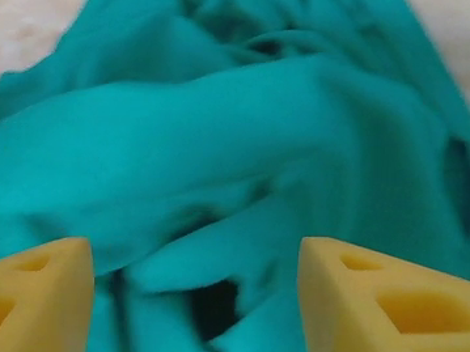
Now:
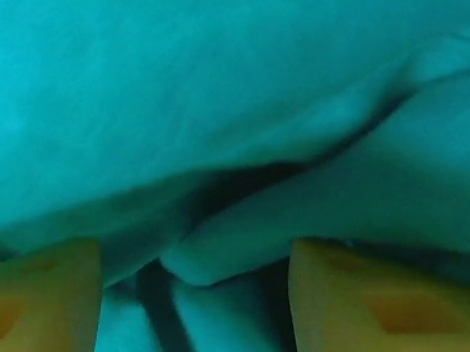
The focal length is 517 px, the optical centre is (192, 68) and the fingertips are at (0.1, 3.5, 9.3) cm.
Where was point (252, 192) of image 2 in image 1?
[192, 230]
